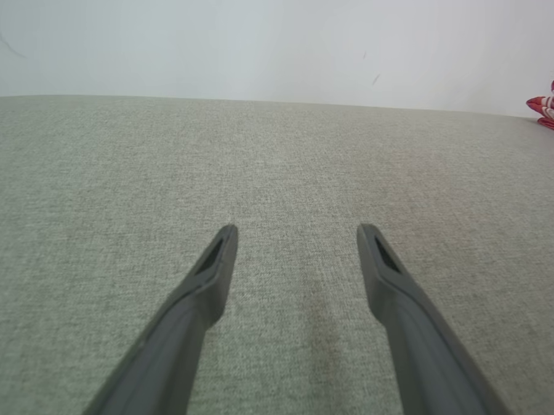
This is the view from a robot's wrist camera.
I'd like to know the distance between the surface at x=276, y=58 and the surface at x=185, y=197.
The distance is about 36.6 centimetres.

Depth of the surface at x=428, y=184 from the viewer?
20.4 centimetres.

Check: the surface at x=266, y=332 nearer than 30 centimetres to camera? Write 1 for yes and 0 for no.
1

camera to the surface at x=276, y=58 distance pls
45.9 centimetres or so.

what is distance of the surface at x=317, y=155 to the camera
It's 22.1 centimetres away.

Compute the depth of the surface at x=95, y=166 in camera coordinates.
I'd estimate 19.4 centimetres.

